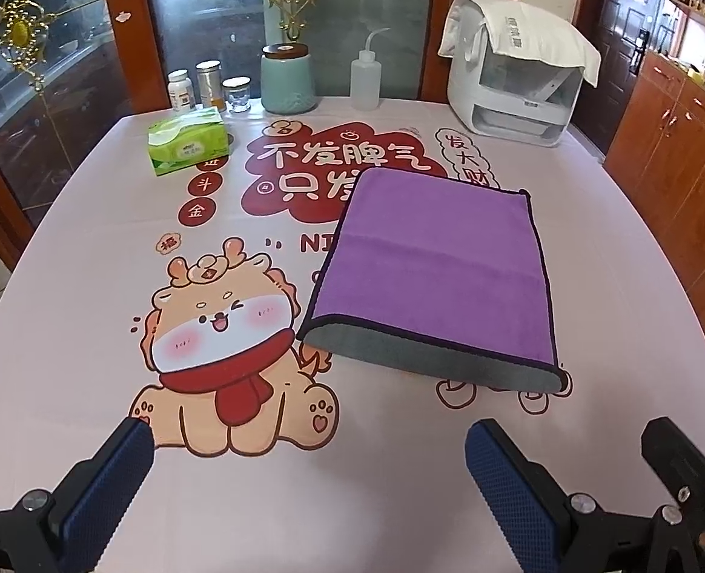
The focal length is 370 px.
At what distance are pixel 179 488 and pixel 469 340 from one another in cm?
33.0

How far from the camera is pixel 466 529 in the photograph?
0.897 feet

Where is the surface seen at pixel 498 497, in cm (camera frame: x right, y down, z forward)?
(4.4, 5.8, 8.8)

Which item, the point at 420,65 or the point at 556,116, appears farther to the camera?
the point at 420,65

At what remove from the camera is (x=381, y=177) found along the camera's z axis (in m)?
0.565

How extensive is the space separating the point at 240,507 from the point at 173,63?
87.4 cm

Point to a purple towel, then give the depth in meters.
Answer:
(435,263), 0.459 meters

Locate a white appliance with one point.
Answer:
(519, 71)

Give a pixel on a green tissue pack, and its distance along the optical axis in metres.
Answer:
(186, 139), 0.526 metres

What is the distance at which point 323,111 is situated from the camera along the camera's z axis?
2.351ft

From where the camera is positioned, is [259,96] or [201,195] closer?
[201,195]

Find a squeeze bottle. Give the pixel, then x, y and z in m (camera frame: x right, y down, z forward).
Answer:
(364, 75), at (0.037, -0.428, 0.671)

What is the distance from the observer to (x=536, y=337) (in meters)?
0.404

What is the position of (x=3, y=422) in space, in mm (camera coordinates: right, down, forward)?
(-402, 152, 268)

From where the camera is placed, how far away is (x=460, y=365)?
14.18 inches

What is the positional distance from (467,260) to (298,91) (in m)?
0.468

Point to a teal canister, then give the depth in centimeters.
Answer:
(286, 78), 63.2 centimeters

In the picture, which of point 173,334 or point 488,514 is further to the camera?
point 173,334

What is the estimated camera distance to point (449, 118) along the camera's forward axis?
74.9cm

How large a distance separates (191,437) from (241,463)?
0.182 feet

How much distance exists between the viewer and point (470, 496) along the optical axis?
29.3 centimetres

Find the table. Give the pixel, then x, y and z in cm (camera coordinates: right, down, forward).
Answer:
(65, 281), at (-39.2, -1.4, 40.2)

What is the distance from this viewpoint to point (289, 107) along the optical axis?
679 millimetres
